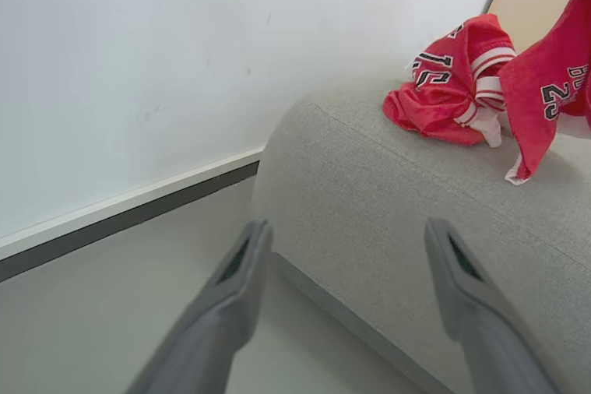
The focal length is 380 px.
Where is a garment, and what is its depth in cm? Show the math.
Location: (445, 104)
Endpoints: (439, 138), (457, 27)
Span in the image = √((457 - 439)² + (138 - 27)²) = 112 px
Actual span ≈ 11.9 cm
Distance = focal length × actual span / span in the image = 380 × 11.9 / 112 = 40.4 cm
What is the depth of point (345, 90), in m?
0.51
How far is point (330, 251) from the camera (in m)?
0.50
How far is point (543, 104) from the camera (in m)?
0.38
